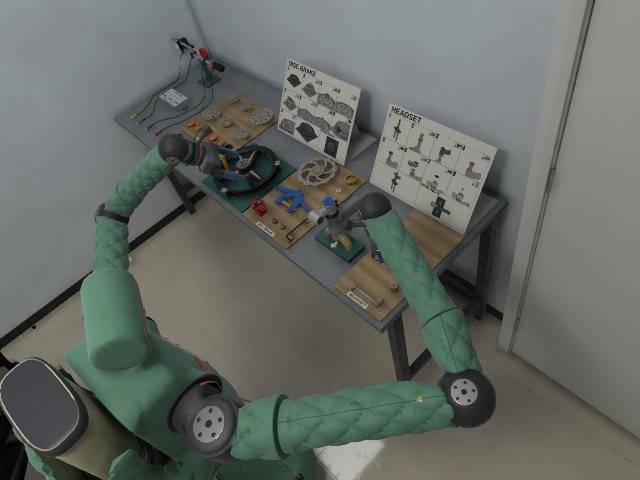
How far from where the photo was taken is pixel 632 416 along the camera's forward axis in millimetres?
1726

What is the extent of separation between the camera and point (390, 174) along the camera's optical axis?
1.721m

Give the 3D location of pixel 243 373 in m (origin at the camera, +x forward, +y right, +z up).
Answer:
(2.284, -0.364, -0.635)

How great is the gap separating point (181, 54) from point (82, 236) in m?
1.139

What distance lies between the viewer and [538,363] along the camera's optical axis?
6.499 feet

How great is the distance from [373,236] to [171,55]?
1890 millimetres

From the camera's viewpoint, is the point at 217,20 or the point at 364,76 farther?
the point at 217,20

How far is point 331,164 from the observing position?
1898 millimetres

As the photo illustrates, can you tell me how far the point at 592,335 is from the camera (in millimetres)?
1596

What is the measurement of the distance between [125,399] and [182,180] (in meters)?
2.112

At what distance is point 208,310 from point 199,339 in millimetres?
169

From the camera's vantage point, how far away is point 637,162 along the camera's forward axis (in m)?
1.075

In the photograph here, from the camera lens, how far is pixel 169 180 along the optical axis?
111.59 inches

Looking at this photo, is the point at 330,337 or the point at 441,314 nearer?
the point at 441,314

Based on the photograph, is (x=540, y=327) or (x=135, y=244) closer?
(x=540, y=327)

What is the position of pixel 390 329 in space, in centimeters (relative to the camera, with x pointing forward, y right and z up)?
(157.6, 23.1, -29.4)

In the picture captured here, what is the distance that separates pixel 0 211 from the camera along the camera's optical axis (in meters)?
2.326

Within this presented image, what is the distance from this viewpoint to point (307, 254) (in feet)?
5.414

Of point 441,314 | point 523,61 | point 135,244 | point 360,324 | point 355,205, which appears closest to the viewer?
point 441,314

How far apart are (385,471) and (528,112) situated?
4.667 feet

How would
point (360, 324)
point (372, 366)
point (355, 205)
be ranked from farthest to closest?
point (360, 324), point (372, 366), point (355, 205)

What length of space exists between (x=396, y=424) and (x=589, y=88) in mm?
826

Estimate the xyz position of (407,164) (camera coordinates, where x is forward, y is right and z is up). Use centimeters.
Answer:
(165.7, 30.2, 26.1)
